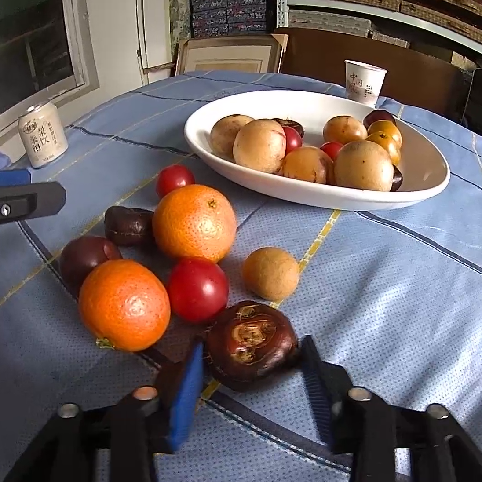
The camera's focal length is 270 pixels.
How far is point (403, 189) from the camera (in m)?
0.206
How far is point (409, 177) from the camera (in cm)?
21.8
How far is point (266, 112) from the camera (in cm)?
29.6
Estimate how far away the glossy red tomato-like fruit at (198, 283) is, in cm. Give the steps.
Actual span ≈ 3.0 cm
Edges: (192, 323), (202, 259)
Span in the image = sqrt((202 - 192)^2 + (323 - 259)^2) = 65 px
Distance from the camera = focal length * actual span / span in the image = 270 * 3.0 / 65 = 12.5 cm
